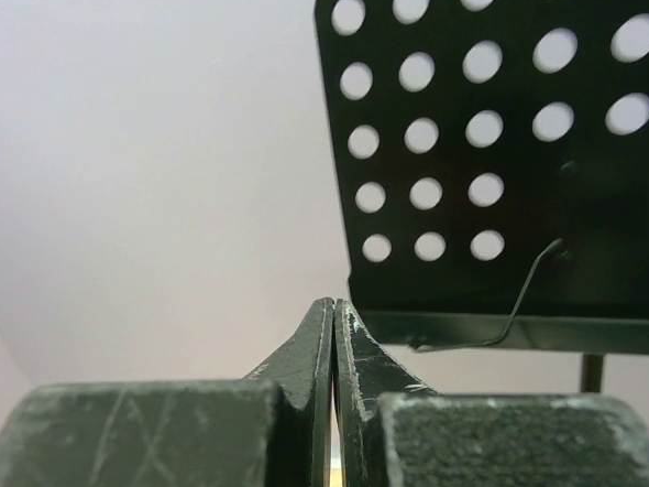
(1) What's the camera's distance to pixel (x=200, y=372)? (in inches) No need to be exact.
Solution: 30 in, roughly.
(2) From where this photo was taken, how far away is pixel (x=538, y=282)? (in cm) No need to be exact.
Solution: About 32 cm.
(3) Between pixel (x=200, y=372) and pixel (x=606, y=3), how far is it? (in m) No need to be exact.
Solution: My estimate is 0.74 m.
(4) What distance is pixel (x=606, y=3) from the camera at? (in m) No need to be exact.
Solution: About 0.25 m.
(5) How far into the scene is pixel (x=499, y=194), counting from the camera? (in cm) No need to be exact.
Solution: About 31 cm.
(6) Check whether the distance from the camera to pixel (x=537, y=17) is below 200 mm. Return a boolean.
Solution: false
